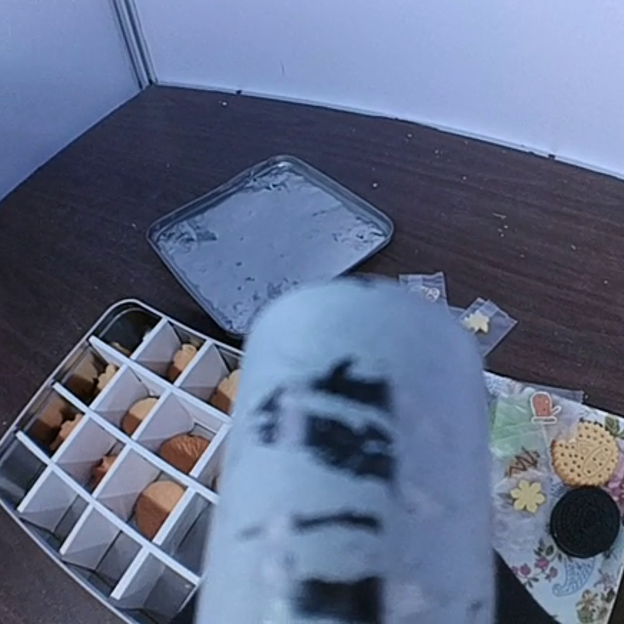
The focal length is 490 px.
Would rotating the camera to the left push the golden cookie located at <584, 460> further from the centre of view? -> yes
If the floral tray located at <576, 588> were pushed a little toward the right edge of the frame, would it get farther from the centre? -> yes
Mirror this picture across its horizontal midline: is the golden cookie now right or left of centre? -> right
